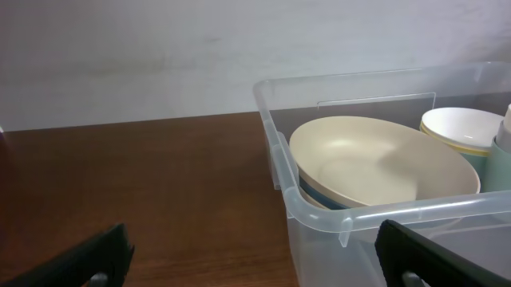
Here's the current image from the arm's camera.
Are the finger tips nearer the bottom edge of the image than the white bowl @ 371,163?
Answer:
yes
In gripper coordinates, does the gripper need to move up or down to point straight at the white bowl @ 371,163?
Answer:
down
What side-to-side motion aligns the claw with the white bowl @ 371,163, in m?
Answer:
right: 0.165
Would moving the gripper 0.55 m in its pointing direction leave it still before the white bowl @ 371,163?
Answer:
no
